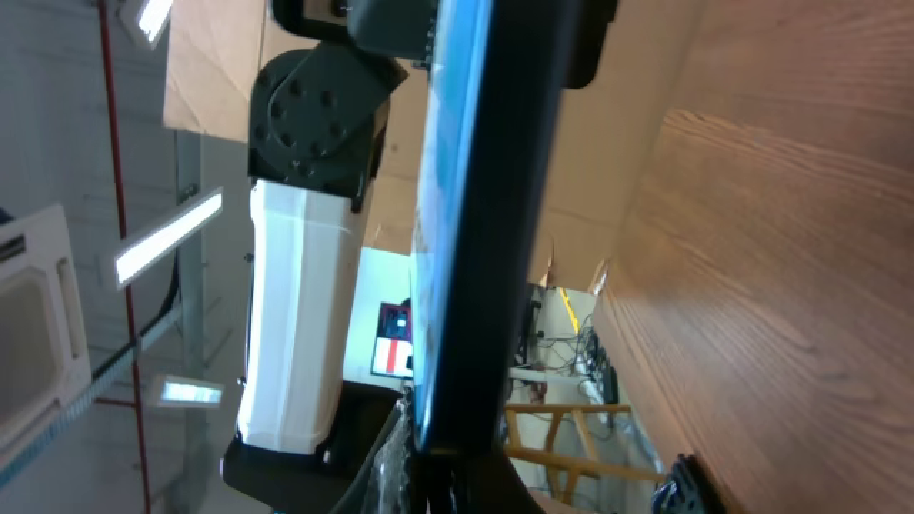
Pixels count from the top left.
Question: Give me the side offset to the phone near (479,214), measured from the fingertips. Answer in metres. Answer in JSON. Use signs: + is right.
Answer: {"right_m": 0.003}

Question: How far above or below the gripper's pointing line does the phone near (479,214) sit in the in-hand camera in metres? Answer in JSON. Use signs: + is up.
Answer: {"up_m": 0.053}

